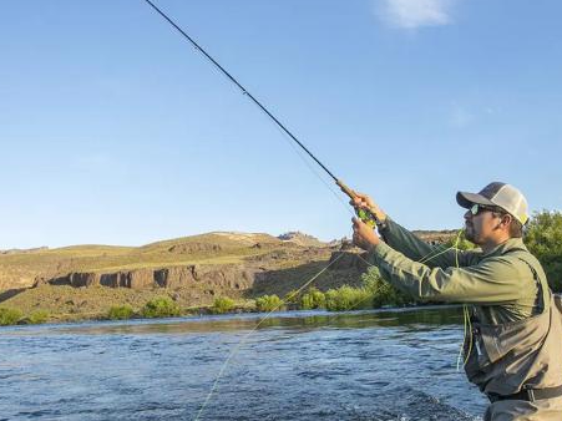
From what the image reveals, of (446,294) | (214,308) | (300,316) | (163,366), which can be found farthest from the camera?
(214,308)

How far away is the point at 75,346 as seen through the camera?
29.0 meters

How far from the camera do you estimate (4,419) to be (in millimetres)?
11380

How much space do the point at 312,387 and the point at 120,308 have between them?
67329mm

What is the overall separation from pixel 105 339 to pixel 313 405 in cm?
2499

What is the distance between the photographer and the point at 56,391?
14.4 m

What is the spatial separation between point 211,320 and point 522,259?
49.1 m

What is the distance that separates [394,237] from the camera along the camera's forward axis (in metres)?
6.01

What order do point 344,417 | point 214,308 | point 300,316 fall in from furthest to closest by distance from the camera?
point 214,308
point 300,316
point 344,417

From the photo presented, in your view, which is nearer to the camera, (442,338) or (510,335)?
(510,335)

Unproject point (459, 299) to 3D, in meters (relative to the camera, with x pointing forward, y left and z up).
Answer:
(4.35, -1.31, -0.66)

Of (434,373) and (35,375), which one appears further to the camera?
(35,375)

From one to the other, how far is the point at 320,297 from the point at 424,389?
5342cm

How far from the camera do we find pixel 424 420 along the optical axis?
8.93m

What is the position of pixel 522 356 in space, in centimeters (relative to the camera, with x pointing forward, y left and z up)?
(468, -193, -117)

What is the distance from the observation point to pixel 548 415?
4.60 meters

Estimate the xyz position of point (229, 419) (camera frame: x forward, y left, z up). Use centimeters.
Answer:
(1017, 85, -353)

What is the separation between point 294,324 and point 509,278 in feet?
111

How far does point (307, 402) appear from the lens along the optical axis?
11.1m

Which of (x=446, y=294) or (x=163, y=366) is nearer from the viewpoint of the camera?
(x=446, y=294)

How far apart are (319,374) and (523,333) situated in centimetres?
1038

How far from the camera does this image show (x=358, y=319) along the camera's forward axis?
37910 mm

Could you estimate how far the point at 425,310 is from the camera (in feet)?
139
